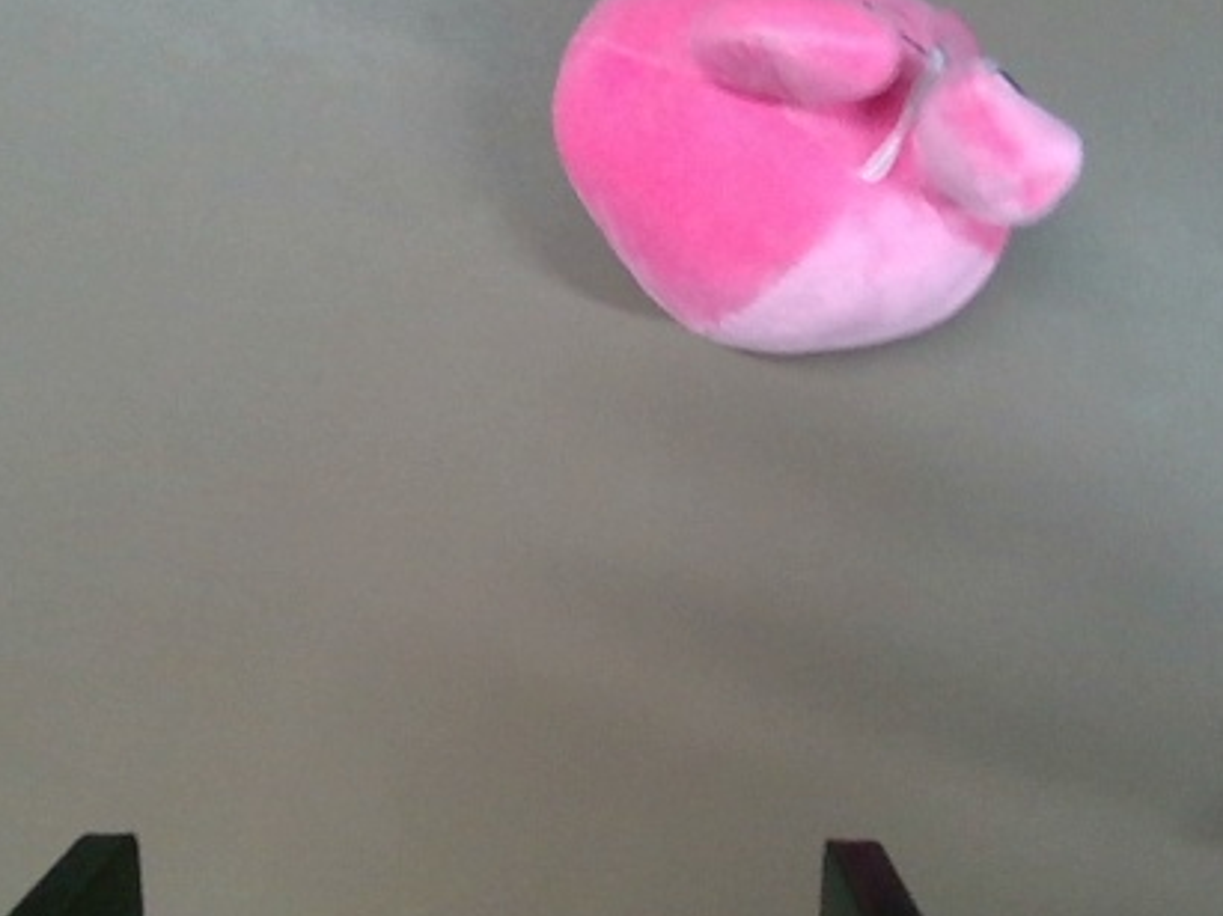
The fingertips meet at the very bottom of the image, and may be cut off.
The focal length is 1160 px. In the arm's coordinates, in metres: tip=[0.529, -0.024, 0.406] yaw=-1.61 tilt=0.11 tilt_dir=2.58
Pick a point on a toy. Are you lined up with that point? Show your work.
Toy: pixel (795, 144)
Where the gripper would land: (578, 461)
Error right in the image ≈ 0.077 m
Error up in the image ≈ 0.127 m
Image right, in the arm's axes = (cos(yaw), sin(yaw)) = (cos(-1.61), sin(-1.61)) = (-0.039, -0.999)
Image up, in the arm's axes = (-sin(yaw), cos(yaw)) = (0.999, -0.039)
Move = error right · image right + error up · image up = 0.077 · (-0.039, -0.999) + 0.127 · (0.999, -0.039) = (0.124, -0.082) m
New position = tip + move = (0.529, -0.024) + (0.124, -0.082) = (0.653, -0.106) m
Distance to move = √(0.124² + (-0.082)²) = 0.149 m
Lined up (within 0.02 m)? 0.149 ≥ 0.02, so no
